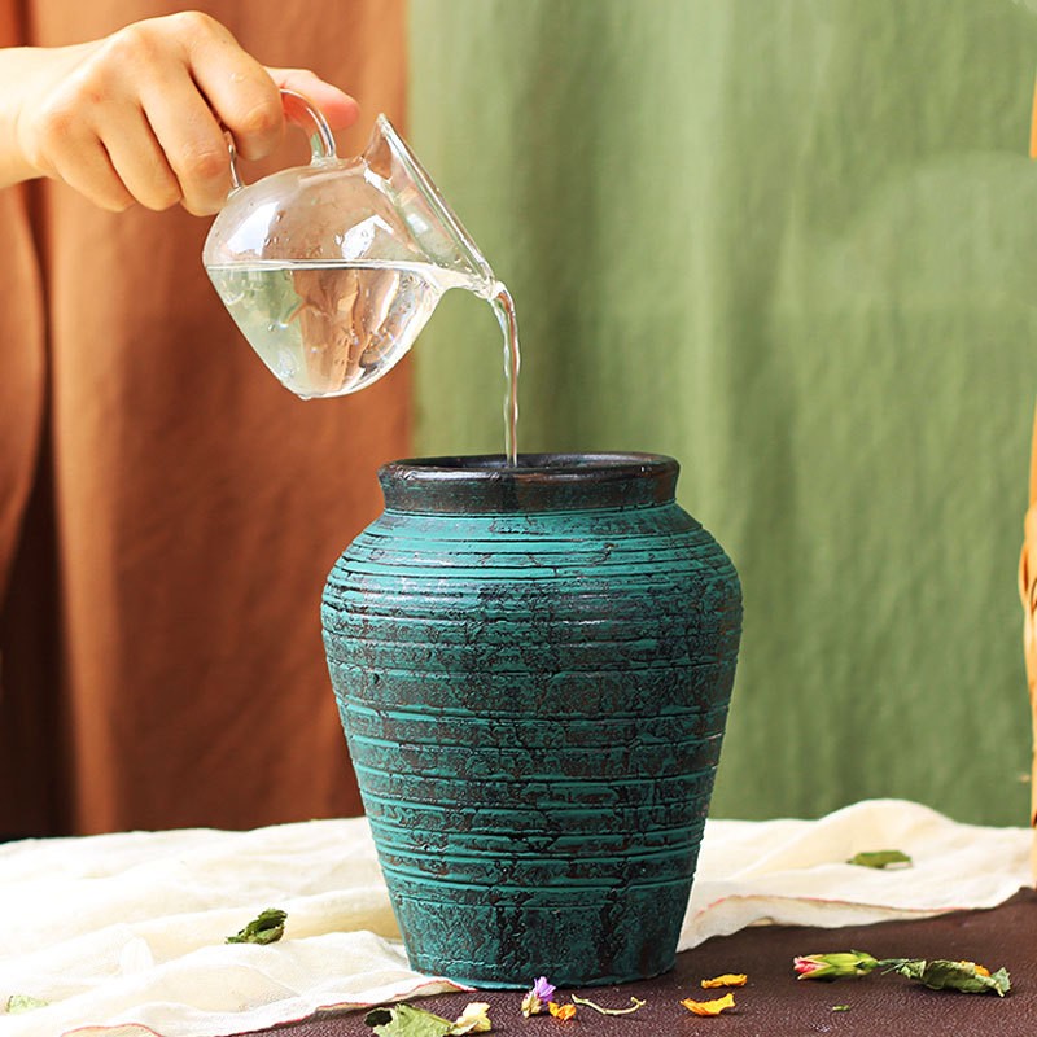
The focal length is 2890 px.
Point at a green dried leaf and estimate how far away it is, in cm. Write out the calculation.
Position in the image: (950, 975)
Edges: (879, 963), (1010, 985)
Span in the image = √((1010 - 879)² + (985 - 963)²) = 133 px
Real span ≈ 5.1 cm
Depth = focal length × real span / span in the image = 2890 × 5.1 / 133 = 110.8 cm
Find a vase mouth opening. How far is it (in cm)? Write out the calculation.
Position in the image: (529, 481)
Edges: (381, 484), (674, 478)
Span in the image = √((674 - 381)² + (484 - 478)²) = 293 px
Real span ≈ 11.5 cm
Depth = focal length × real span / span in the image = 2890 × 11.5 / 293 = 113.4 cm
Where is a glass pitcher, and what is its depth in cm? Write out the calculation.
Position in the image: (337, 259)
Edges: (259, 355), (420, 163)
Span in the image = √((420 - 259)² + (355 - 163)²) = 251 px
Real span ≈ 10.0 cm
Depth = focal length × real span / span in the image = 2890 × 10.0 / 251 = 115.1 cm
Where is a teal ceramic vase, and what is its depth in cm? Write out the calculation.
Position in the image: (533, 707)
Edges: (525, 458), (545, 975)
Span in the image = √((545 - 525)² + (975 - 458)²) = 517 px
Real span ≈ 20.1 cm
Depth = focal length × real span / span in the image = 2890 × 20.1 / 517 = 112.4 cm
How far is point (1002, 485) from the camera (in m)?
1.544
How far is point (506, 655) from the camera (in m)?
1.099
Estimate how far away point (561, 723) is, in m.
1.105
